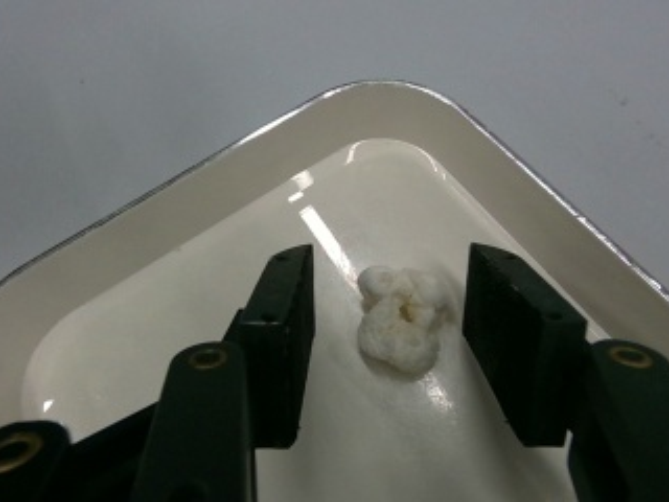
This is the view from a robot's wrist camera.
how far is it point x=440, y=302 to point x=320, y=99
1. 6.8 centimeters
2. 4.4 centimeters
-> 1
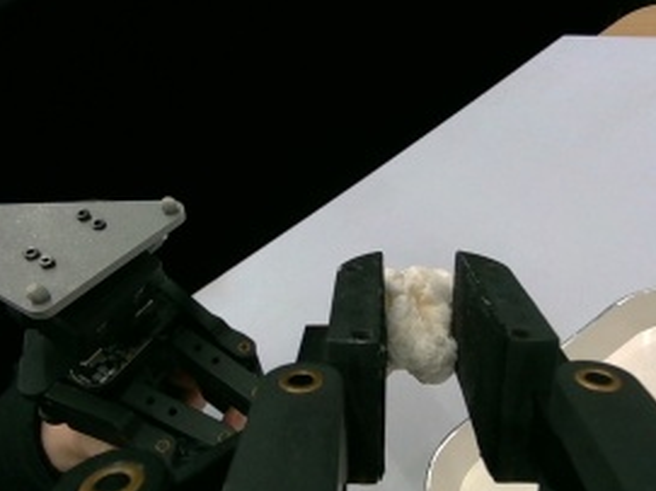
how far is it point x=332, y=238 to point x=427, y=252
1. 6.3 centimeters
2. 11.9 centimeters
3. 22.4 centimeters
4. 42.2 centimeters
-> 2
